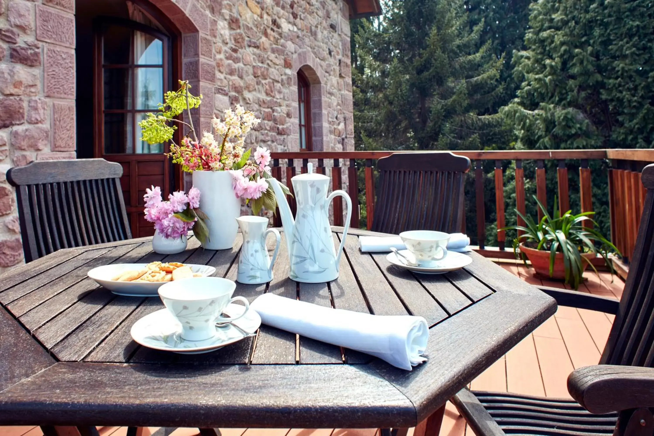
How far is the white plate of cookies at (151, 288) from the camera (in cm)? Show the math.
Edge pixels: (87, 272), (214, 272)
Actual span across the line of sight ≈ 27.2 cm
Apparent span = 214 − 87 = 127 px
Focal length ≈ 480 px
Depth = focal length × actual span / apparent span = 480 × 27.2 / 127 = 102.8 cm
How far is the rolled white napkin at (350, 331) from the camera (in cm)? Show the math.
Edge pixels: (250, 308), (428, 335)
Actual span across the line of sight ≈ 27.3 cm
Apparent span = √((428 − 250)² + (335 − 308)²) = 180 px
Depth = focal length × actual span / apparent span = 480 × 27.3 / 180 = 72.8 cm
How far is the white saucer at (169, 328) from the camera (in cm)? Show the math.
Edge pixels: (129, 332), (260, 324)
Actual span across the line of sight ≈ 20.8 cm
Apparent span = √((260 − 129)² + (332 − 324)²) = 131 px
Depth = focal length × actual span / apparent span = 480 × 20.8 / 131 = 76.2 cm
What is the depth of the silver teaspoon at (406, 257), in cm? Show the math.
Edge pixels: (392, 247), (417, 265)
Actual span across the line of sight ≈ 8.1 cm
Apparent span = √((417 − 392)² + (265 − 247)²) = 31 px
Depth = focal length × actual span / apparent span = 480 × 8.1 / 31 = 125.4 cm
